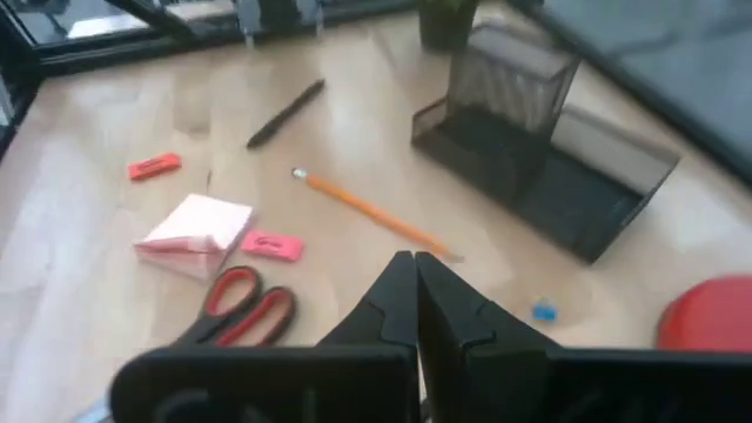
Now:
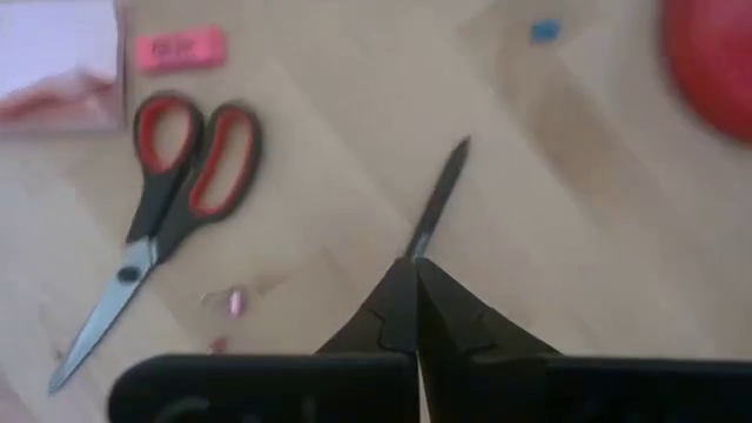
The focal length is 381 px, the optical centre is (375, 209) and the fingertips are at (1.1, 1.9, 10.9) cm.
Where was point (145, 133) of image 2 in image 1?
[220, 287]
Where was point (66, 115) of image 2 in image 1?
[184, 260]
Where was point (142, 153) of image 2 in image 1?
[209, 299]
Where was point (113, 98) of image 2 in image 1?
[216, 259]
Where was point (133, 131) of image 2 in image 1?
[213, 283]
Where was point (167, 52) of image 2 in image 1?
[263, 244]
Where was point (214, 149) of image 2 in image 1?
[255, 313]
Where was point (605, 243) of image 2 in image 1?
out of view
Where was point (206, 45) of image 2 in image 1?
[289, 248]
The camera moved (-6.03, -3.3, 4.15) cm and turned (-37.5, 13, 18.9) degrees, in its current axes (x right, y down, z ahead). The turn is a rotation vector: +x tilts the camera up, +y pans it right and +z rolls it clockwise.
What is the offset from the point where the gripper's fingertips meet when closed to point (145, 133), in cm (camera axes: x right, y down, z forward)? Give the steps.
Same point in image 1: (220, 287)
Lens distortion: small
Corrected for the turn = (220, 287) rotated by (37.5, -13, -18.9) degrees = (92, 96)
Disparity in x = 92 - 145 = -53 px
Pixels from centre = 92 - 375 = -283 px
Depth = (focal length · move right - pixels from centre · move ahead) / disparity = (381 · (-6.03) - (-283) · 4.15) / (-53) = (-2297.43 - (-1174.45)) / (-53) = -1122.98 / (-53) = 21.2 cm
Right of the camera = (x - centre x) · depth / focal length = (145 - 375) · 21.2 / 381 = -12.8 cm
Down from the camera = (y - centre y) · depth / focal length = (133 - 209) · 21.2 / 381 = -4.2 cm
From the fingertips = (right, down, depth) - fingertips = (-12.8, -4.2, 21.2) - (1.1, 1.9, 10.9) = (-13.9, -6.1, 10.3) cm
Between the fingers? no
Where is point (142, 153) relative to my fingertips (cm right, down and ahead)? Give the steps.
Same point in image 1: (209, 299)
Lens distortion: small
Corrected for the turn = (209, 299) rotated by (37.5, -13, -18.9) degrees = (89, 113)
Disparity in x = 89 - 142 = -53 px
Pixels from centre = 89 - 375 = -286 px
Depth = (focal length · move right - pixels from centre · move ahead) / disparity = (381 · (-6.03) - (-286) · 4.15) / (-53) = (-2297.43 - (-1186.9)) / (-53) = -1110.53 / (-53) = 21.0 cm
Right of the camera = (x - centre x) · depth / focal length = (142 - 375) · 21.0 / 381 = -12.8 cm
Down from the camera = (y - centre y) · depth / focal length = (153 - 209) · 21.0 / 381 = -3.1 cm
From the fingertips = (right, down, depth) - fingertips = (-12.8, -3.1, 21.0) - (1.1, 1.9, 10.9) = (-13.9, -5.0, 10.1) cm
Between the fingers? no
